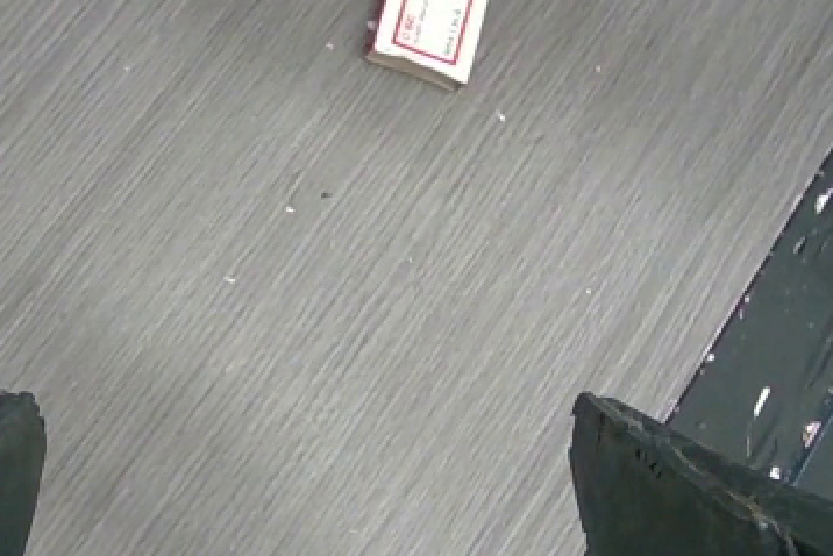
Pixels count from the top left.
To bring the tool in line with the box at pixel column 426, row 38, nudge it right.
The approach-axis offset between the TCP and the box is 8.5 inches.
